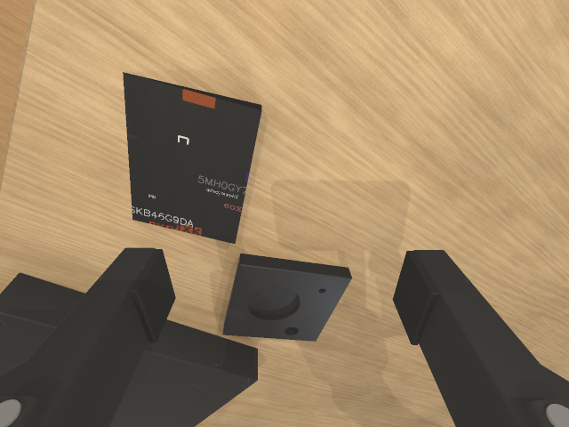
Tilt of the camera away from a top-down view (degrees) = 36
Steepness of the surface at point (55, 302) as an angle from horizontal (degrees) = 90
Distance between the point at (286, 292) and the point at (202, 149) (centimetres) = 10
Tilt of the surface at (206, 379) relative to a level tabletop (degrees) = 0
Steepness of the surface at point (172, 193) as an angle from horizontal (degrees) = 9
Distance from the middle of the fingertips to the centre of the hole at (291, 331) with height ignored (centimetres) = 11
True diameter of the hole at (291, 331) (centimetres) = 1
